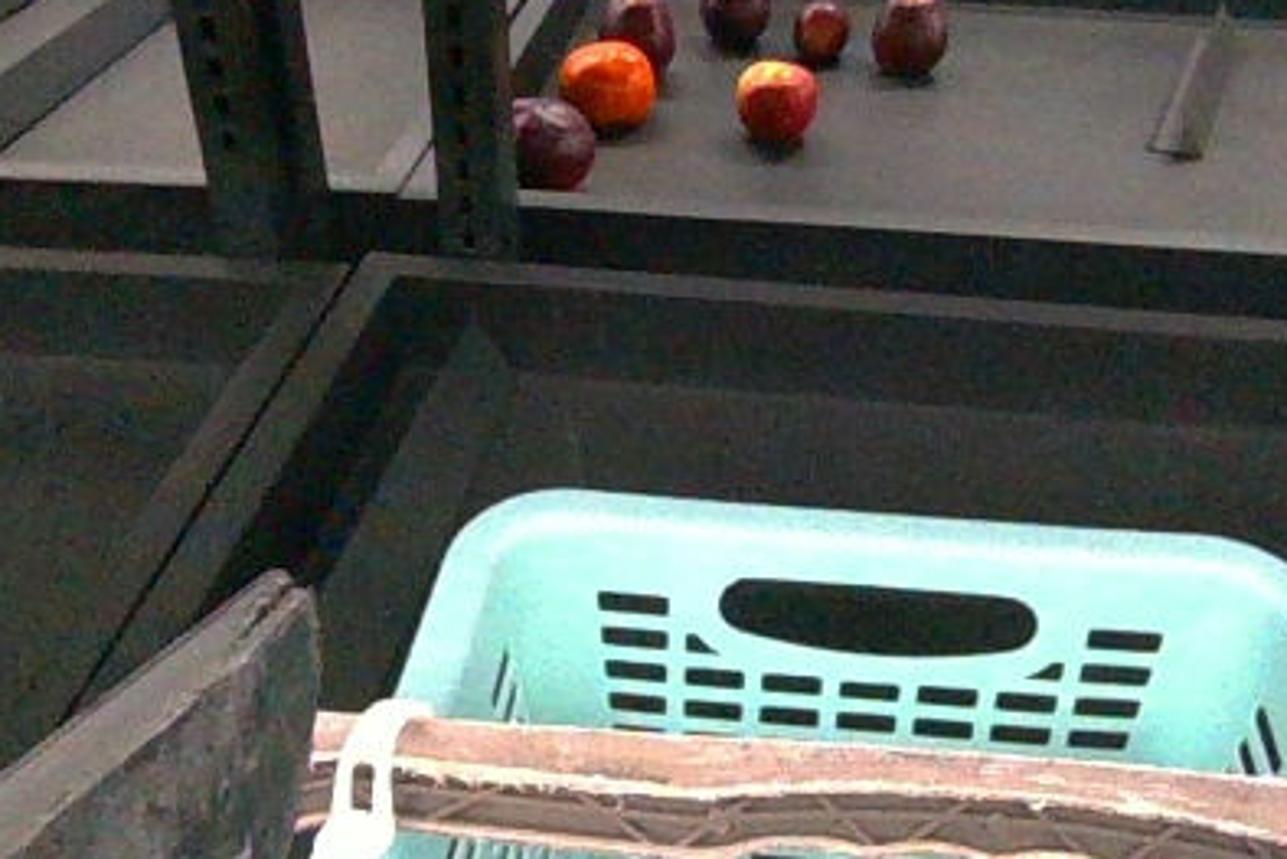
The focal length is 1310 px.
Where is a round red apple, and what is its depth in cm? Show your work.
Pixel: (779, 93)
Endpoints: (777, 60), (777, 145)
Size in pixels = 145 − 60 = 85 px
True size ≈ 7.9 cm
Distance from the camera = focal length × true size ÷ size in pixels = 1310 × 7.9 ÷ 85 = 121.8 cm
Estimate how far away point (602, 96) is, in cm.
118.3
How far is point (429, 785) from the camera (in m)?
0.230
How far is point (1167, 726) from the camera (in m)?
0.449
